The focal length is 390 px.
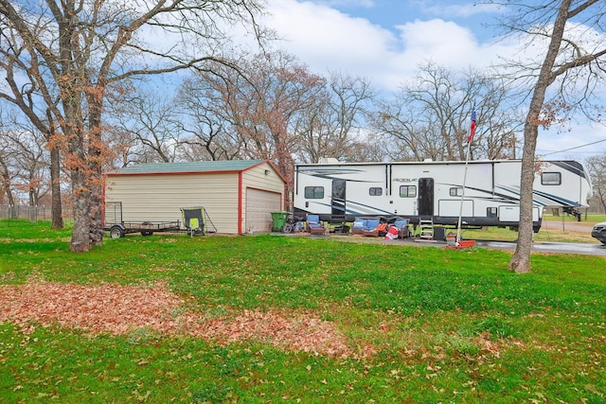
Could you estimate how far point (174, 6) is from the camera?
1359cm

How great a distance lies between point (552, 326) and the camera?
5.36 m

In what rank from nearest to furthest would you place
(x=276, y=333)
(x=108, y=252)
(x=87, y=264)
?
(x=276, y=333) < (x=87, y=264) < (x=108, y=252)

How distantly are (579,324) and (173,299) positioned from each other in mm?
6294

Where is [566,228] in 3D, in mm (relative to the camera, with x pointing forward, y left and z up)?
(28969, -19742, -1985)

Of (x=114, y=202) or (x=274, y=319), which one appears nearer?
(x=274, y=319)

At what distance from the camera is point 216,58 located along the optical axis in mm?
14602

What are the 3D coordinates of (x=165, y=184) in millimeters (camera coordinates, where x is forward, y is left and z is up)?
(19156, 6820, 844)

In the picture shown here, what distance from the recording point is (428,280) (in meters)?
7.85

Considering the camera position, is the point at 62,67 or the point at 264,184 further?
the point at 264,184

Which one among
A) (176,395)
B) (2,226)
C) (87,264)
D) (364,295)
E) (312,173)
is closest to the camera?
(176,395)

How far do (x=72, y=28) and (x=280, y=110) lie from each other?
19067mm

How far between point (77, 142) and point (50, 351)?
29.8 ft

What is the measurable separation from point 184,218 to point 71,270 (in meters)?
8.73

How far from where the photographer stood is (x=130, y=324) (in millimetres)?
5512

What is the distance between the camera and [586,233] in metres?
24.1

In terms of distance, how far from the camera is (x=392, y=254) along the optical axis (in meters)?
11.7

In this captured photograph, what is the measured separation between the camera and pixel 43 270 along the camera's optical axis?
30.9 ft

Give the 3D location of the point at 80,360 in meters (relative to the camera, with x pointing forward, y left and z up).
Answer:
(4.37, 2.52, -1.78)

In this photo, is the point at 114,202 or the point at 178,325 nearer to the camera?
the point at 178,325

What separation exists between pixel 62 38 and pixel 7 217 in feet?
102

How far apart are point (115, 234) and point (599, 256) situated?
1808 cm

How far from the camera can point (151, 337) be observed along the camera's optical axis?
5035 mm
